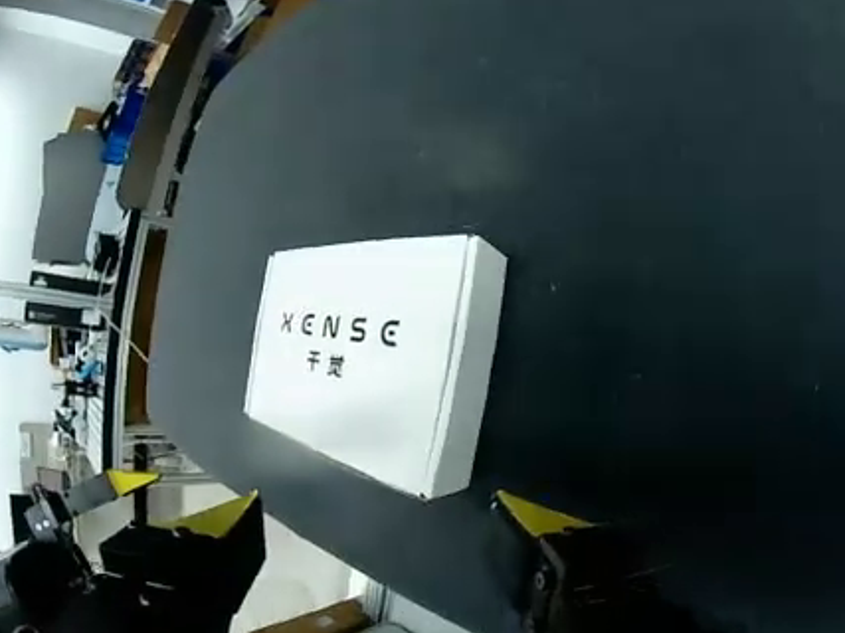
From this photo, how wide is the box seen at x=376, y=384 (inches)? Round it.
Approx. 5 in
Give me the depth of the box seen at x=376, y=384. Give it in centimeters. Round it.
Approx. 24 cm
